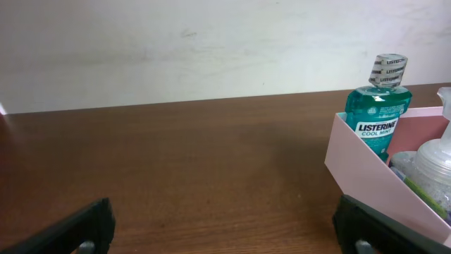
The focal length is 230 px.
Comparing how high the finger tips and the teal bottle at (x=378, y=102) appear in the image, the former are lower.
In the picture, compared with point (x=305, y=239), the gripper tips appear higher.
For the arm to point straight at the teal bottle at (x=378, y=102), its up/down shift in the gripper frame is 2.3 centimetres down.
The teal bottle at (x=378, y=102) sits 26.9 centimetres from the gripper's fingertips.
